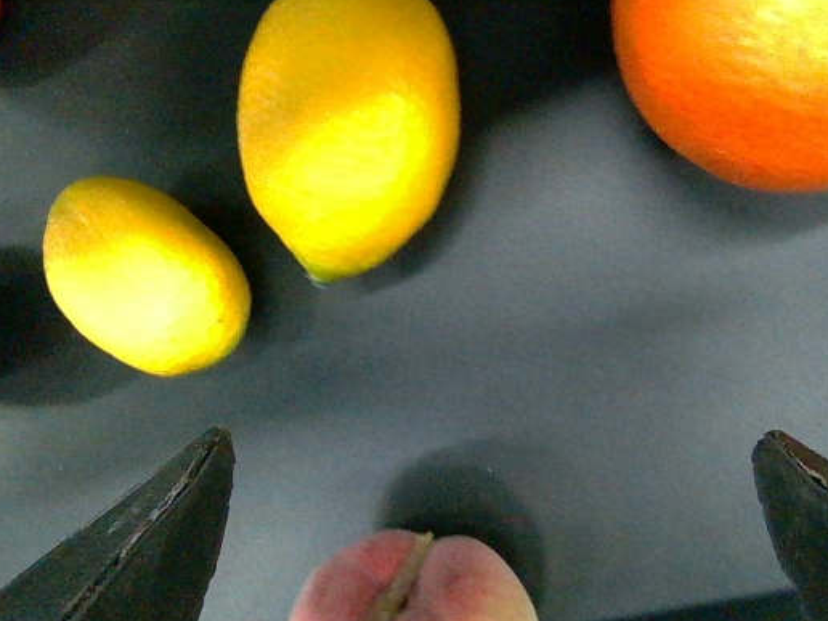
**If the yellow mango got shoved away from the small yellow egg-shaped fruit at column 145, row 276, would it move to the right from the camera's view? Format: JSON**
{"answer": "yes"}

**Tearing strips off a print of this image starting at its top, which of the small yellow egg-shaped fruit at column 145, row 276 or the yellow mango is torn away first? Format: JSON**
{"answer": "the yellow mango"}

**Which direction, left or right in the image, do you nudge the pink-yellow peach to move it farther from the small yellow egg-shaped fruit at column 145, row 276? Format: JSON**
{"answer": "right"}

